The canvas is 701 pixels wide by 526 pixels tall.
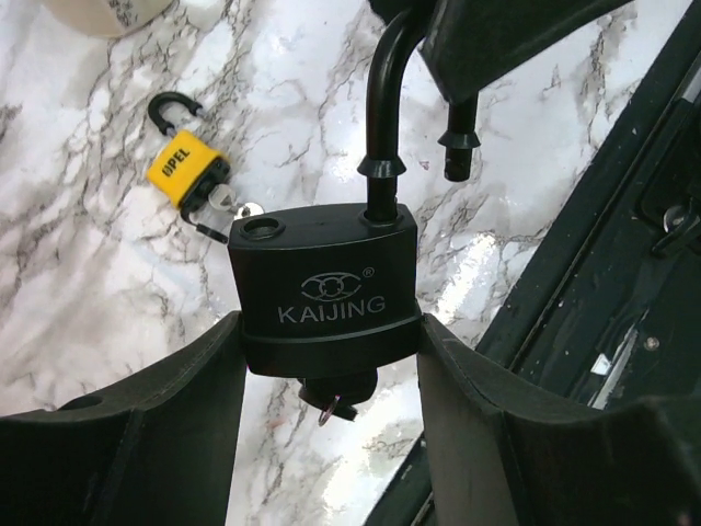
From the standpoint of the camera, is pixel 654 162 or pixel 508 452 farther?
pixel 654 162

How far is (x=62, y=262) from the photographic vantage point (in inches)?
11.85

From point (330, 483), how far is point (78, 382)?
7.43 inches

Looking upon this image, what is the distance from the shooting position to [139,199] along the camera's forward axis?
310 mm

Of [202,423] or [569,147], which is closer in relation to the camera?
[202,423]

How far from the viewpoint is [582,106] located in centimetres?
34.5

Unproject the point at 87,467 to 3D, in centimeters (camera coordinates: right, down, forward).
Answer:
(-3.4, 2.6, 5.5)

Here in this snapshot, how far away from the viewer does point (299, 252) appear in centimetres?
11.2

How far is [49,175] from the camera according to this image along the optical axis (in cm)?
30.6

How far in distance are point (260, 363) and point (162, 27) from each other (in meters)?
0.309

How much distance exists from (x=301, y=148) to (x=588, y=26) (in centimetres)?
26.1

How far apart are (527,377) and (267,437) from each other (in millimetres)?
196

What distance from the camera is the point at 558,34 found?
85mm

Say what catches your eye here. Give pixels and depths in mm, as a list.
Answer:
- black padlock (329, 290): 119 mm
- key (334, 397): 150 mm
- yellow padlock (186, 170): 286 mm
- shackle (380, 110): 112 mm

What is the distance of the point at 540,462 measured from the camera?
0.052 m

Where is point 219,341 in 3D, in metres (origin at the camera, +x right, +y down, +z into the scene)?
(-0.035, 0.019, 0.112)

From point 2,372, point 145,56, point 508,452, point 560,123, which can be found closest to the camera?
point 508,452

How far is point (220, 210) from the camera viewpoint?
313 millimetres
